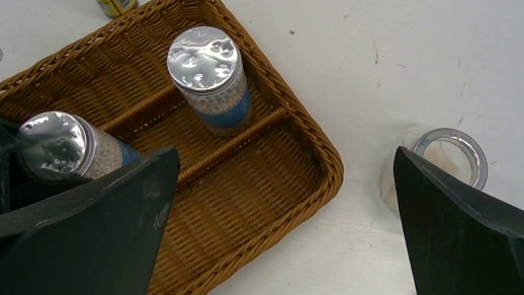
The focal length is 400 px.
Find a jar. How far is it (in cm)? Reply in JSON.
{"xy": [203, 58], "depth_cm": 31.6}
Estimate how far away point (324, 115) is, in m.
0.471
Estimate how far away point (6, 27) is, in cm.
49.7
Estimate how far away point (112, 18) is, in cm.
50.2
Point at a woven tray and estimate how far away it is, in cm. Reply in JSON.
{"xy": [248, 187], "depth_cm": 43.1}
